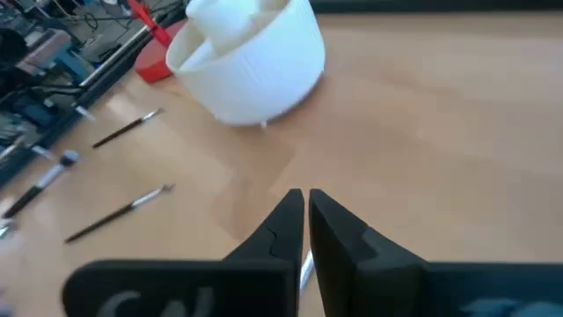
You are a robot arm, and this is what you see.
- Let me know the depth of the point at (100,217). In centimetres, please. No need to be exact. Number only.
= 34
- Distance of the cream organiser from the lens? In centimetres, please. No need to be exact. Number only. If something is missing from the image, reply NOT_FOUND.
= 24
